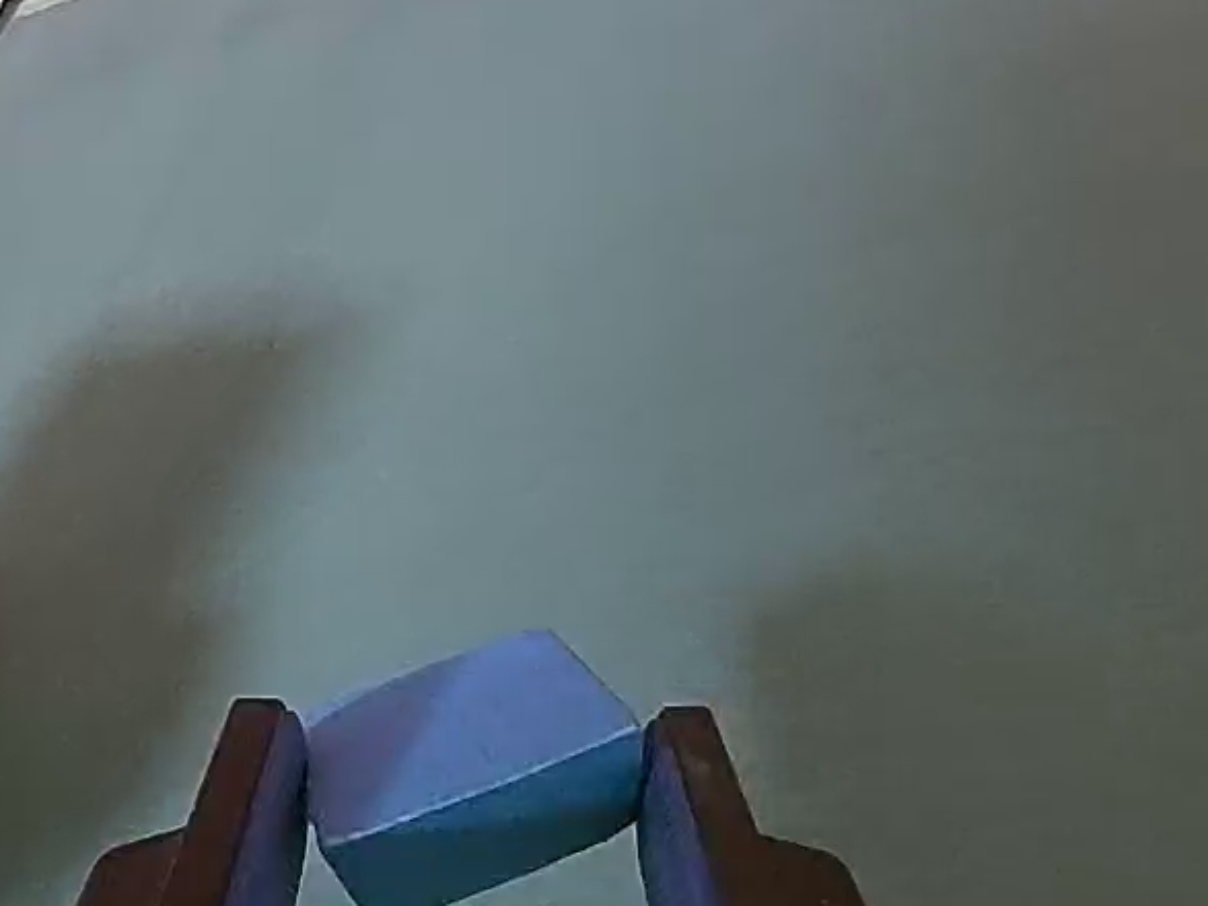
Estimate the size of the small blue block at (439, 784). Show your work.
Real size ≈ 3.1 cm
Opposite edges: (312, 833), (629, 712)
Size in pixels = √((629 − 312)² + (833 − 712)²) = 339 px
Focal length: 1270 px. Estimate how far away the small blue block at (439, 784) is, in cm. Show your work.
Distance from the camera = focal length × real size ÷ size in pixels = 1270 × 3.1 ÷ 339 = 11.6 cm
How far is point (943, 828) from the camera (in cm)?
17.5
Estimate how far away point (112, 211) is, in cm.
40.8
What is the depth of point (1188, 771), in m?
0.166
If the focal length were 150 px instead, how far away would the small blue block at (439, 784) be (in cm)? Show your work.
Distance from the camera = focal length × real size ÷ size in pixels = 150 × 3.1 ÷ 339 = 1.4 cm
